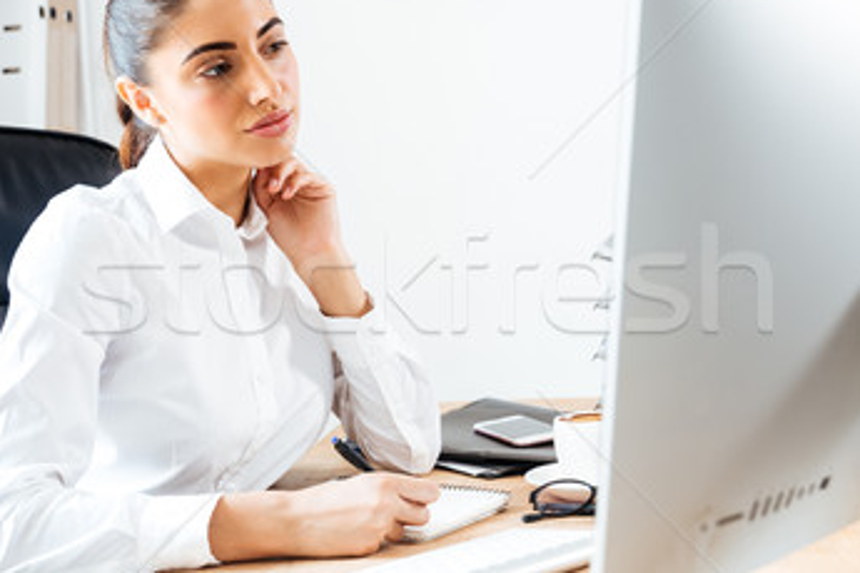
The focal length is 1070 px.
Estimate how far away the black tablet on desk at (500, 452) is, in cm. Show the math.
Opposite edges: (440, 420), (552, 428)
True span: about 15.1 cm
Span in pixels = sqrt((552 - 440)^2 + (428 - 420)^2) = 112 px
Distance = focal length * true span / span in pixels = 1070 * 15.1 / 112 = 144.3 cm
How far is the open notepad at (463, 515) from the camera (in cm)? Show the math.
Opposite edges: (404, 535), (508, 494)
True span: about 11.4 cm
Span in pixels = sqrt((508 - 404)^2 + (535 - 494)^2) = 112 px
Distance = focal length * true span / span in pixels = 1070 * 11.4 / 112 = 108.9 cm
